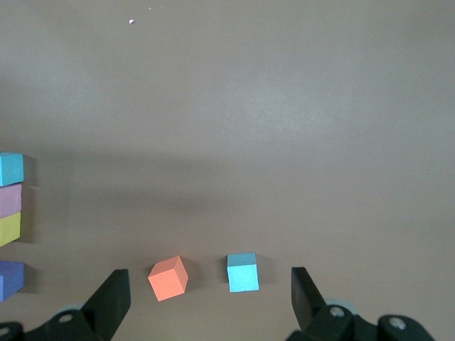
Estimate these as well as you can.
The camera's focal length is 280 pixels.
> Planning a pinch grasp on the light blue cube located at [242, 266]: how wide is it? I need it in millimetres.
61
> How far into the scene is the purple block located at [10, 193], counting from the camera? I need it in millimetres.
575
